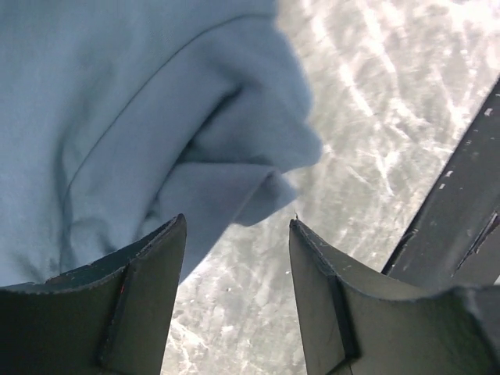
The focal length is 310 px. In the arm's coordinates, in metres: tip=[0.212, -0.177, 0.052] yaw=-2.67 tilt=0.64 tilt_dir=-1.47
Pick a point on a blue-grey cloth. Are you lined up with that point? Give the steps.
Blue-grey cloth: pixel (148, 111)
Spot straight below the gripper: (223, 201)
Error right in the image ≈ -0.039 m
Error up in the image ≈ 0.053 m
Image right, in the arm's axes = (cos(yaw), sin(yaw)) = (cos(-2.67), sin(-2.67)) = (-0.891, -0.454)
Image up, in the arm's axes = (-sin(yaw), cos(yaw)) = (0.454, -0.891)
Move = error right × image right + error up × image up = -0.039 × (-0.891, -0.454) + 0.053 × (0.454, -0.891) = (0.059, -0.030) m
Goal = tip + move = (0.212, -0.177) + (0.059, -0.030) = (0.271, -0.207) m
Length of the move = √(0.059² + (-0.030)²) = 0.066 m
Lined up (within 0.02 m)? 0.066 ≥ 0.02, so no
